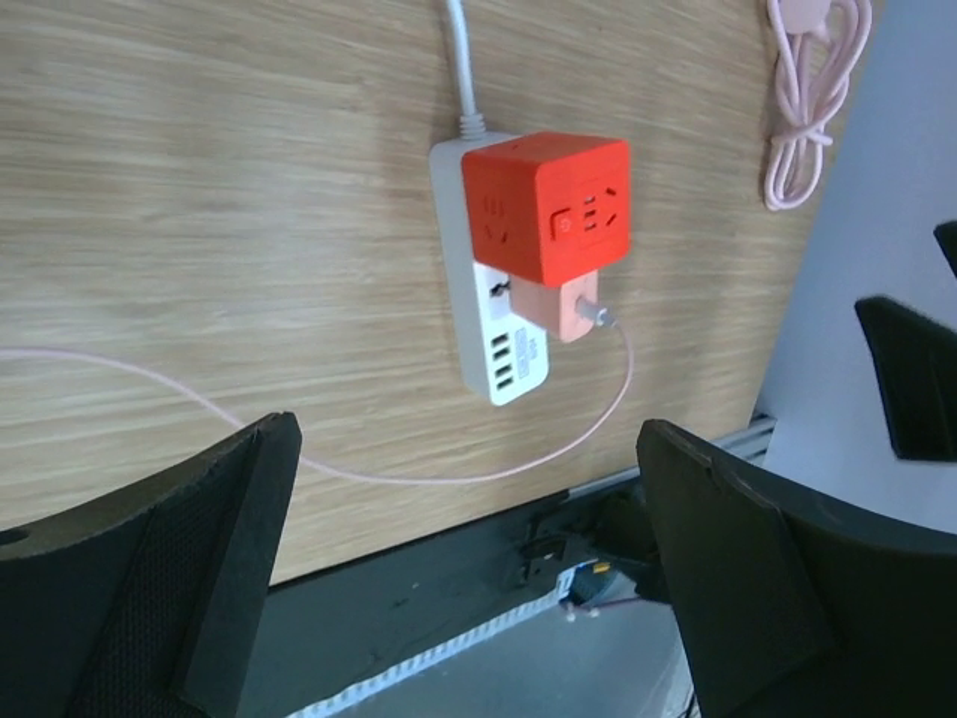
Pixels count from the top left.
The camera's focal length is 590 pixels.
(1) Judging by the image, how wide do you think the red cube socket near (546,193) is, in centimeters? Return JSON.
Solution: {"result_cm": 7.9}
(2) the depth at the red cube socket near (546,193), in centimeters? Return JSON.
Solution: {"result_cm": 25.6}
